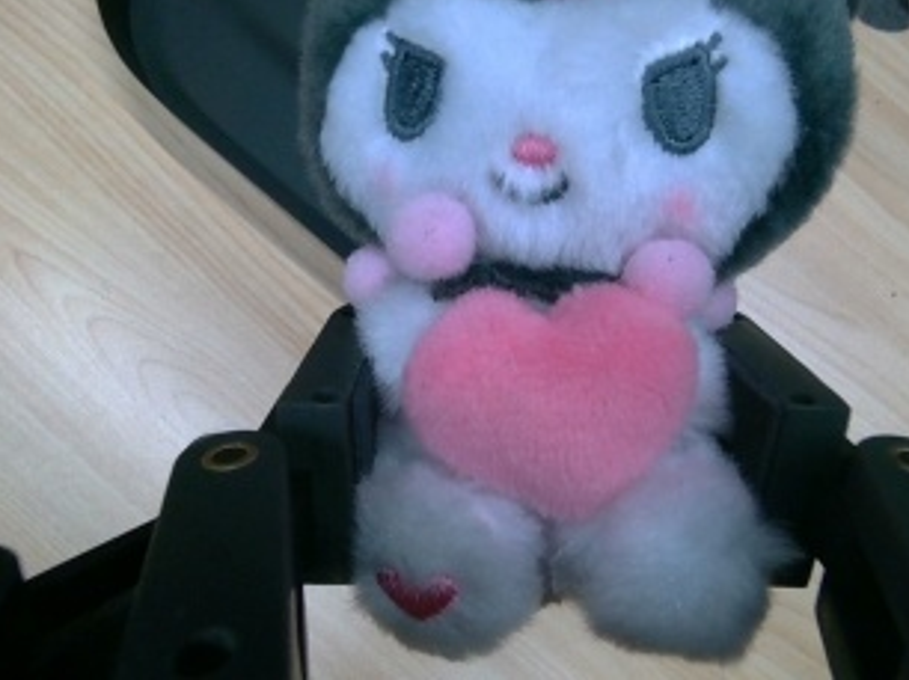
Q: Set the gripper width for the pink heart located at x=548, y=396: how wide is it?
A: around 3 centimeters
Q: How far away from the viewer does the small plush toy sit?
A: around 7 centimeters
